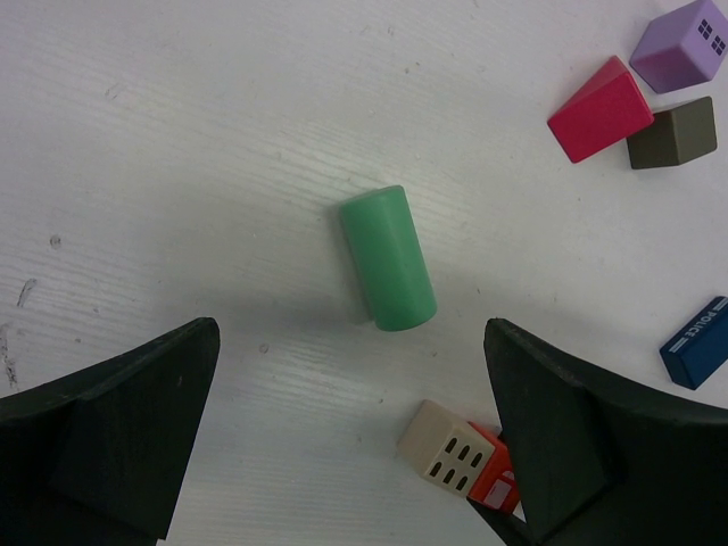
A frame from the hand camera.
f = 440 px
[request] In this picture, how far from the camera is the spot at x=617, y=191? Use mm.
[reply] 252 millimeters
[request] Tell me the distance from the viewpoint to the spot at x=370, y=81. Use mm.
[reply] 197 millimeters
[request] Give me the depth of the spot at x=129, y=90. Use mm.
[reply] 167 millimeters
